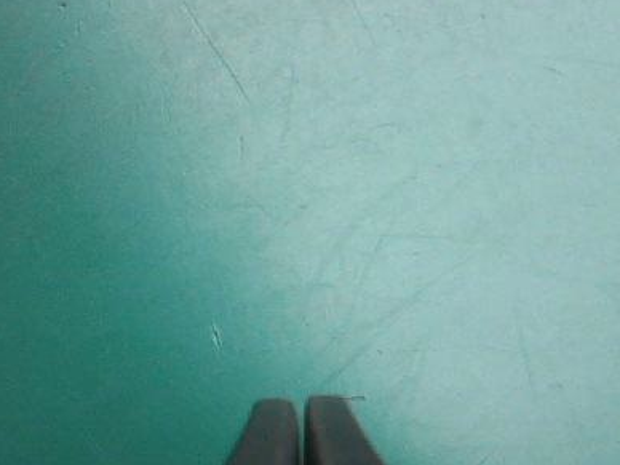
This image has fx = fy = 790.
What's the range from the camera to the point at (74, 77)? The point at (74, 77) sits about 12 in away.
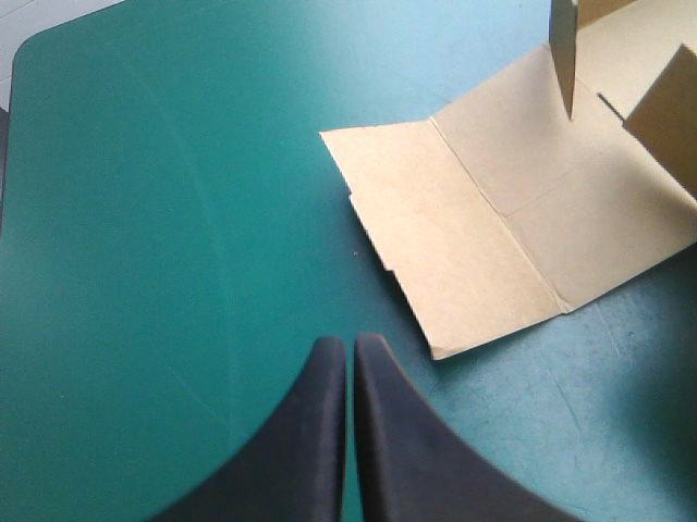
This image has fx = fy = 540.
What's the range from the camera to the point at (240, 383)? The point at (240, 383) sits about 15 in away.
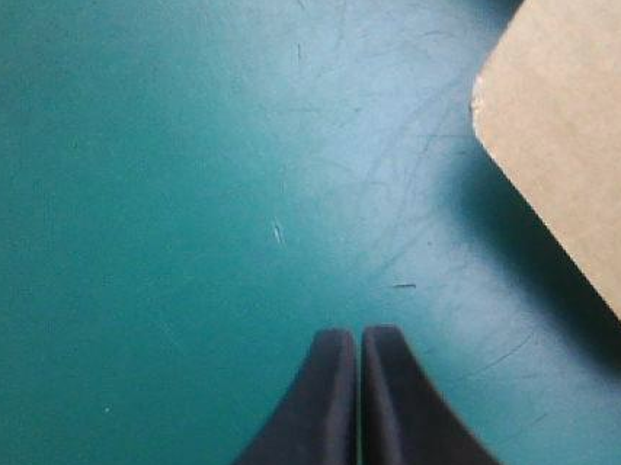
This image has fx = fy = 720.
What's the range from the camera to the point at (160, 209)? The point at (160, 209) sits about 11 in away.
